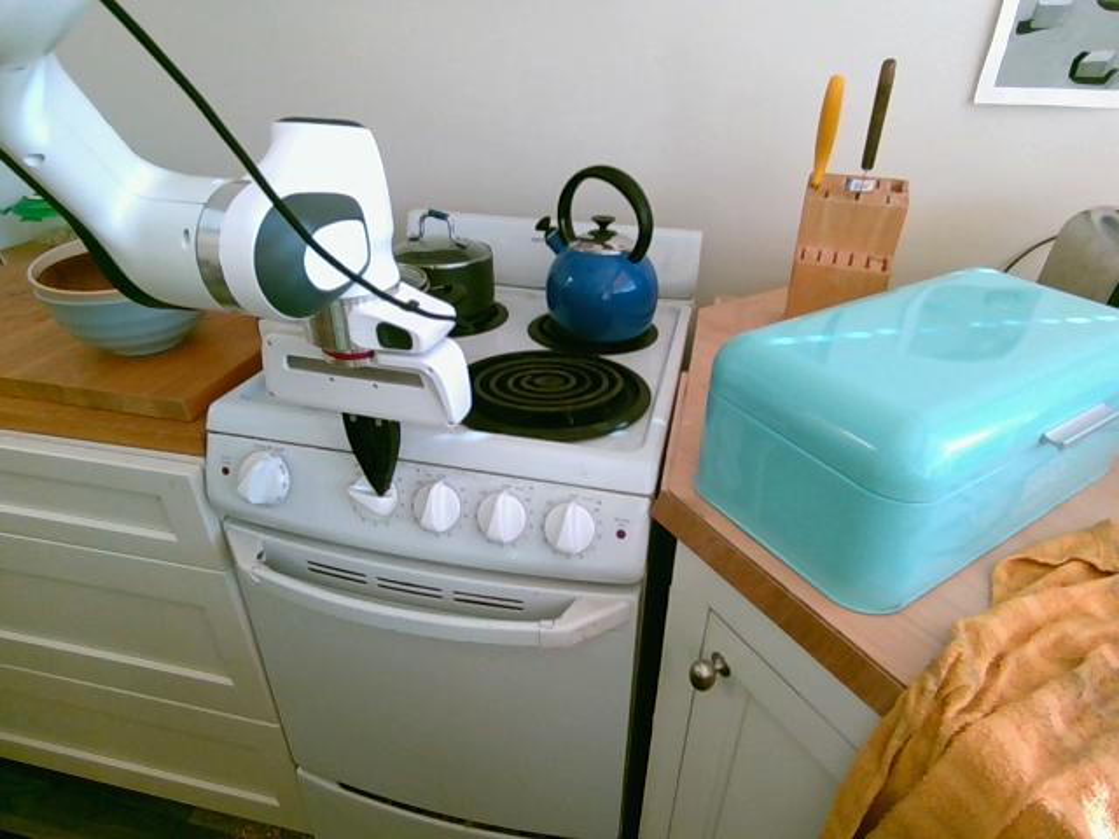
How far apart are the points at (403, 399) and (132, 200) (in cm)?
24.6
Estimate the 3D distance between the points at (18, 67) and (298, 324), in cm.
30.8
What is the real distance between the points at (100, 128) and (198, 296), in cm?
11.4
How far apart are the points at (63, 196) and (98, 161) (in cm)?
3.1
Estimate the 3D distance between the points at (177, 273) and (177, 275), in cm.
0.2
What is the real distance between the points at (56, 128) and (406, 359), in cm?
26.8
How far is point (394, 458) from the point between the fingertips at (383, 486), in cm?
3.5
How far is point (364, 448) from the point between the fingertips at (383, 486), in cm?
5.3
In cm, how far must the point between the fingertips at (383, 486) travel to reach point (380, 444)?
6.1
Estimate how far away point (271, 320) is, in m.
0.630
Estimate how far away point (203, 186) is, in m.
0.462
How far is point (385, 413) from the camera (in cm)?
62.4
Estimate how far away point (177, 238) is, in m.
0.453
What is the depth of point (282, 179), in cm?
46.0
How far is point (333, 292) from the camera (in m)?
0.483
